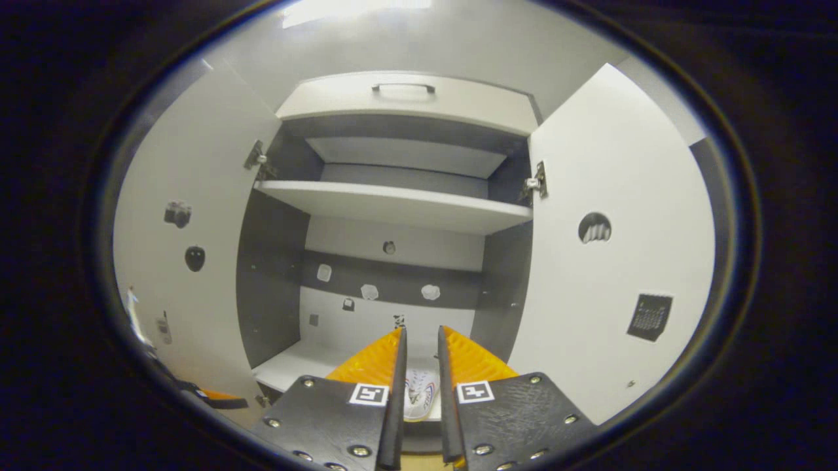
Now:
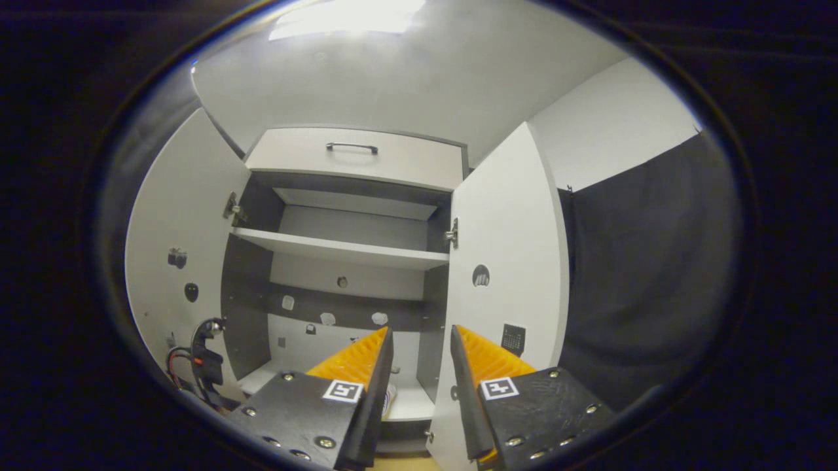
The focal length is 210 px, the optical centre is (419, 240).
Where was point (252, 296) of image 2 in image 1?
[281, 265]
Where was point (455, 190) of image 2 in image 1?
[533, 133]
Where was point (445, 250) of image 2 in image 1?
[525, 203]
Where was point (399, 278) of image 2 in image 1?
[455, 245]
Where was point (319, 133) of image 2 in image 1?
[363, 80]
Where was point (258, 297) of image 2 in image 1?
[289, 266]
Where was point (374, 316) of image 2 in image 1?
[425, 290]
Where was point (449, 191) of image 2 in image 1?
[524, 135]
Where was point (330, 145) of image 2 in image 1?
[376, 86]
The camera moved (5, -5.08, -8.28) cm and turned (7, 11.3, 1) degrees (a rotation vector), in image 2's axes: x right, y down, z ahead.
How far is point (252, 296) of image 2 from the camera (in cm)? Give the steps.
Match in image 1: (281, 265)
Lens distortion: too large to triangulate
Estimated depth ≈ 41.8 cm
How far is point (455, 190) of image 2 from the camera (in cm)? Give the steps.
Match in image 1: (533, 133)
Lens distortion: too large to triangulate
Estimated depth ≈ 40.9 cm
